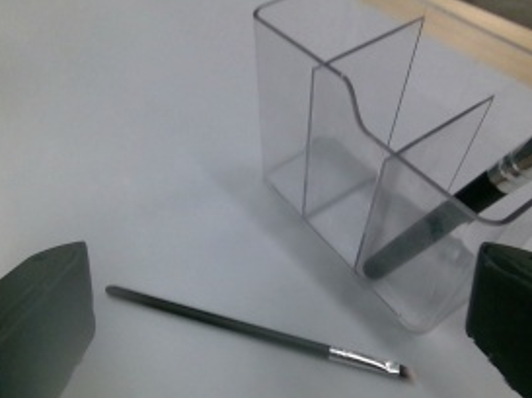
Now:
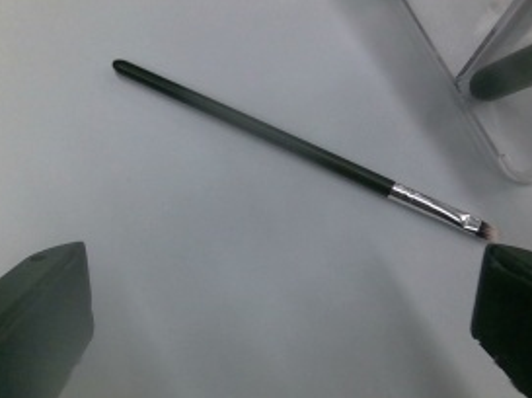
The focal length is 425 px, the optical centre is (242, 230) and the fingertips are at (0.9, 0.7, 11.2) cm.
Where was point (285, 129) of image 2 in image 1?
[242, 320]
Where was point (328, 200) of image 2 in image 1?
[283, 368]
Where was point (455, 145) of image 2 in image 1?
[366, 312]
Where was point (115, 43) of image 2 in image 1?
[107, 274]
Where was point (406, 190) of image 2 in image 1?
[340, 350]
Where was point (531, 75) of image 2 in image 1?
[400, 258]
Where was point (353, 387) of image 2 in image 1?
out of view
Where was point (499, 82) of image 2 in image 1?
[381, 266]
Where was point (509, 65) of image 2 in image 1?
[384, 253]
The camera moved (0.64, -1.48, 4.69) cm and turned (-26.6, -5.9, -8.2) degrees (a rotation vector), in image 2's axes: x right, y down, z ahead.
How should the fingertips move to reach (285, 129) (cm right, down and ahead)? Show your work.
In image 1: (242, 320)
Lens distortion: small
Without the rotation = (242, 320) rotated by (26.6, 5.9, 8.2) degrees = (288, 122)
Parallax in y = 122 - 129 = -7 px, too small to triangulate
Estimated depth ≈ 15.5 cm
Right of the camera = (x - centre x) × depth / focal length = (285 - 242) × 15.5 / 425 = 1.6 cm
Down from the camera = (y - centre y) × depth / focal length = (129 - 230) × 15.5 / 425 = -3.7 cm
From the fingertips = (right, down, depth) - fingertips = (1.6, -3.7, 15.5) - (0.9, 0.7, 11.2) = (0.7, -4.4, 4.3) cm
If I closed now, would that point be between the fingertips? no
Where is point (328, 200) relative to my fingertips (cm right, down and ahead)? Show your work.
In image 1: (283, 368)
Lens distortion: small
Without the rotation = (283, 368) rotated by (26.6, 5.9, 8.2) degrees = (320, 174)
Parallax in y = 174 - 200 = -26 px
Pixels from centre = 174 - 230 = -56 px
Depth = (focal length × move down - pixels from centre × move ahead) / parallax = (425 × (-1.48) - (-56) × 4.69) / (-26) = (-629 - (-262.64)) / (-26) = -366.36 / (-26) = 14.1 cm
Right of the camera = (x - centre x) × depth / focal length = (328 - 242) × 14.1 / 425 = 2.9 cm
Down from the camera = (y - centre y) × depth / focal length = (200 - 230) × 14.1 / 425 = -1.0 cm
From the fingertips = (right, down, depth) - fingertips = (2.9, -1.0, 14.1) - (0.9, 0.7, 11.2) = (2.0, -1.7, 2.9) cm
If I closed now, would that point be between the fingertips? no
